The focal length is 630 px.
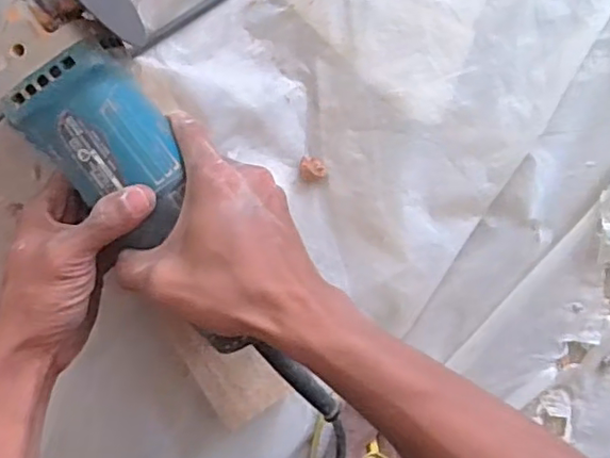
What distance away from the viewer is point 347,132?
1.428 feet

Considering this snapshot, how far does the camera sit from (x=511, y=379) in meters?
0.47

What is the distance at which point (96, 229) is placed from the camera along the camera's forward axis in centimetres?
32.5

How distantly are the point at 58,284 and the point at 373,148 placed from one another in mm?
220

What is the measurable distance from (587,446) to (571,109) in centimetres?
25.1

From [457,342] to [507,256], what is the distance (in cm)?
7.3

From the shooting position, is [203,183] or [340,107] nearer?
[203,183]

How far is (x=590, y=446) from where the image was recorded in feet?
1.58

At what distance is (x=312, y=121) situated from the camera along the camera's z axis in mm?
439

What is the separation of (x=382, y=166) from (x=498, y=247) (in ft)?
0.35

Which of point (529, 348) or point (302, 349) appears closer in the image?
point (302, 349)

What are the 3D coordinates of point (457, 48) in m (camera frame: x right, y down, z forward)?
(0.106, -0.125, 0.424)

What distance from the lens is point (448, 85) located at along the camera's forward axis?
16.80 inches

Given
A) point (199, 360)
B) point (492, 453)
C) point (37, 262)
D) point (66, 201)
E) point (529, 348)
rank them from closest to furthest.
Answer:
point (492, 453) → point (37, 262) → point (66, 201) → point (199, 360) → point (529, 348)

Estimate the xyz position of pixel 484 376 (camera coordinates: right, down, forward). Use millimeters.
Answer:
(132, 107, 471)

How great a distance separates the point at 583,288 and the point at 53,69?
386 millimetres

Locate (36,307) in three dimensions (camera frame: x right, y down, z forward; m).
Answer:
(-0.136, 0.039, 0.326)

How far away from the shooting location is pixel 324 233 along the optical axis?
448mm

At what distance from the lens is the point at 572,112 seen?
0.45m

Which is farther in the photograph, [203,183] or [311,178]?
[311,178]

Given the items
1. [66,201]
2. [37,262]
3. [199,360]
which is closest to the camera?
[37,262]

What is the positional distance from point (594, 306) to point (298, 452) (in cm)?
24.0

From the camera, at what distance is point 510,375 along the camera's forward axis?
472 mm
